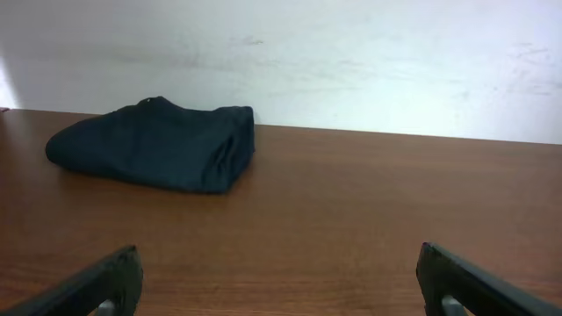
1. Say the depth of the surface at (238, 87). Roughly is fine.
59 centimeters
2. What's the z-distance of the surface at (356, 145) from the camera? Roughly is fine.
57 centimeters
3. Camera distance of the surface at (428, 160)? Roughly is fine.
54 centimeters
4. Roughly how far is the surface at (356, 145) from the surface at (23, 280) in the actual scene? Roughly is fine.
51 centimeters
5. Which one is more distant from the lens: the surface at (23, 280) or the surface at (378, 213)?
the surface at (378, 213)
